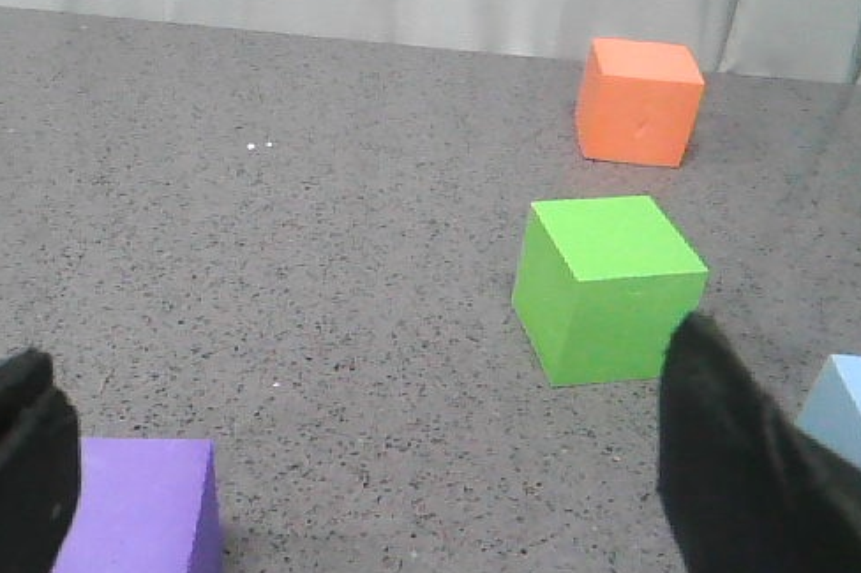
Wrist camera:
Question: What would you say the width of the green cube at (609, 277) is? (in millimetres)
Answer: 92 millimetres

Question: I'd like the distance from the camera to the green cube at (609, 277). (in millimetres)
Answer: 359 millimetres

